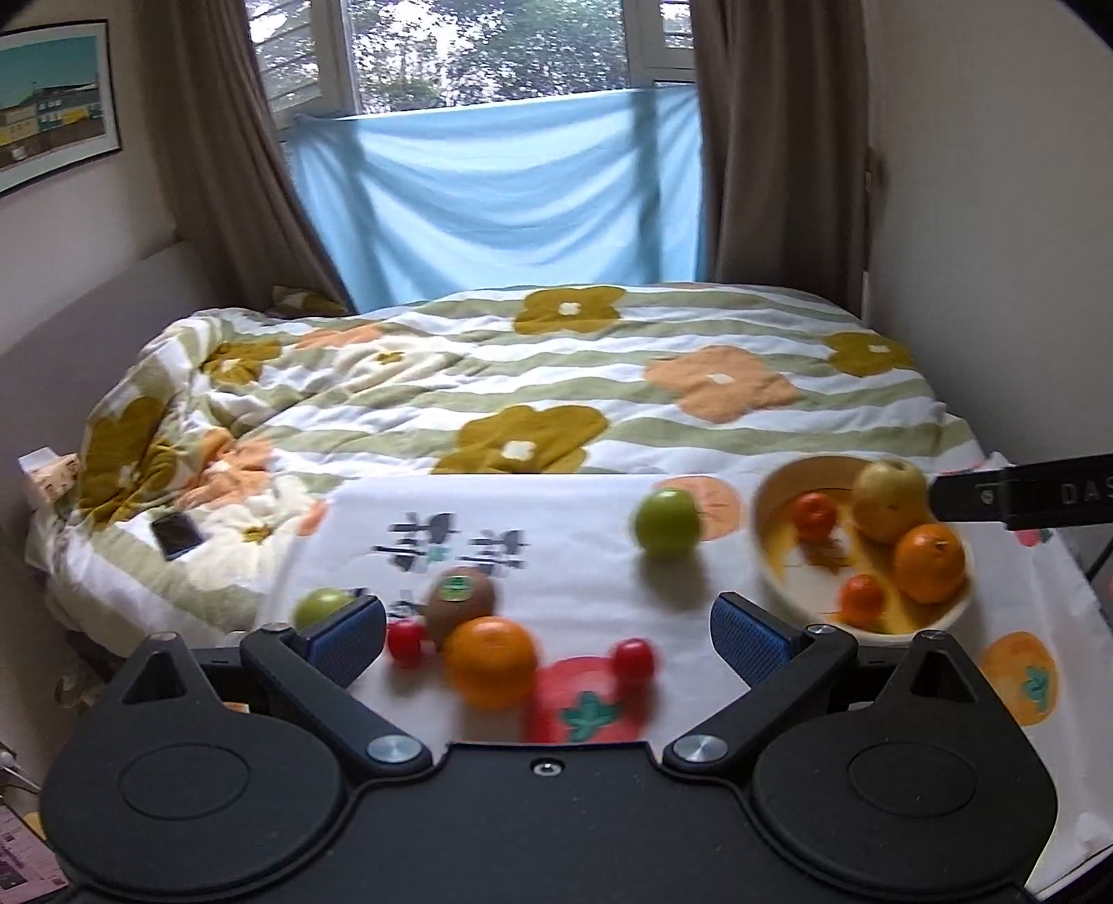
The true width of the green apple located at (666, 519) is 0.05 meters.
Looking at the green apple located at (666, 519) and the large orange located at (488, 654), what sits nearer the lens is the large orange.
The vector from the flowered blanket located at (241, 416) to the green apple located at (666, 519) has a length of 1.00 meters.
